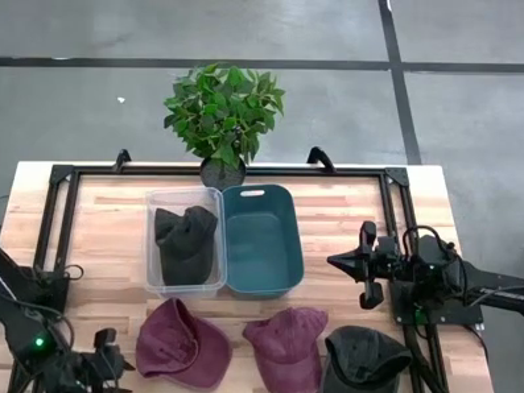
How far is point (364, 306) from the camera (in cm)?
85.8
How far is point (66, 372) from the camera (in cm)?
72.8
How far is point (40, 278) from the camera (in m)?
0.925
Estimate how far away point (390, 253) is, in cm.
81.4
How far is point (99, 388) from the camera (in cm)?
82.3
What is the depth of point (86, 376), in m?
0.790
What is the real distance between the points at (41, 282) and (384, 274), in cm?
73.7
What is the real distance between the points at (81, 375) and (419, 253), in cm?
68.0
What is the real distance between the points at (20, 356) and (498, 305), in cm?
96.0
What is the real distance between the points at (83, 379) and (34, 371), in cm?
10.4
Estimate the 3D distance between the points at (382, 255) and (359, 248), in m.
0.070
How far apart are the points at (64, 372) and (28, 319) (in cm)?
11.0
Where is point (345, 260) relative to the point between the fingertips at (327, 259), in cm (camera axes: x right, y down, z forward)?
3.2, 0.2, -1.5
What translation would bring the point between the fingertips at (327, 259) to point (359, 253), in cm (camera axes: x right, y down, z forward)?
6.1, -1.2, -2.2
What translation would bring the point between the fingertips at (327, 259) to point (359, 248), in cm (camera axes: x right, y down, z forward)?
6.3, -2.3, -1.6
